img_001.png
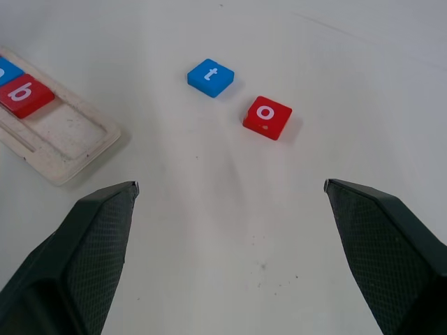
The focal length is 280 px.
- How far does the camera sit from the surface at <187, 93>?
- Roughly 9.5 in from the viewpoint.
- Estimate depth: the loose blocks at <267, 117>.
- 8.7 in.
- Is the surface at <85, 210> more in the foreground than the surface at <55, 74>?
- Yes.
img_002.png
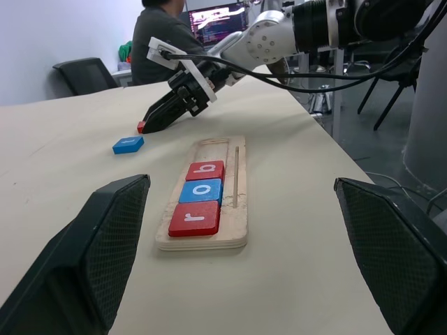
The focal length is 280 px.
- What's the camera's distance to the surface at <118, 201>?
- Its depth is about 2.9 in.
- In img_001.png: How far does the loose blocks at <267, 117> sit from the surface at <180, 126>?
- The distance is about 2.8 in.
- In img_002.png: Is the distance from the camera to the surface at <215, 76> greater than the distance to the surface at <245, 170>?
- Yes.
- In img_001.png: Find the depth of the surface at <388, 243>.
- Maybe 2.7 in.
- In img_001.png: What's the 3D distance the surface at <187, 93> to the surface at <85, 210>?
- Straight line: 7.4 in.
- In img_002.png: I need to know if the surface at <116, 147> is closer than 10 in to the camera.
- No.
